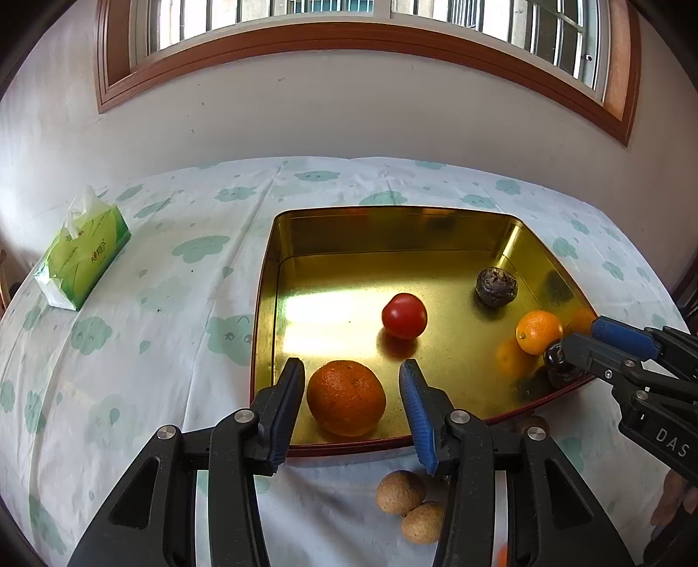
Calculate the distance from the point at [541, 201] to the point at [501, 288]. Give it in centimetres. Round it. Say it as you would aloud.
Thirty-five centimetres
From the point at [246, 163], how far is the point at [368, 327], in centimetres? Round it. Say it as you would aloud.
Thirty-nine centimetres
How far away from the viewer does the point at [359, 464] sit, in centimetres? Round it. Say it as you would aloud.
Thirteen centimetres
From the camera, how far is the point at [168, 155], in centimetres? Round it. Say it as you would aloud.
Fifty centimetres
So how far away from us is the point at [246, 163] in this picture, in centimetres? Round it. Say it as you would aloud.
Forty-one centimetres
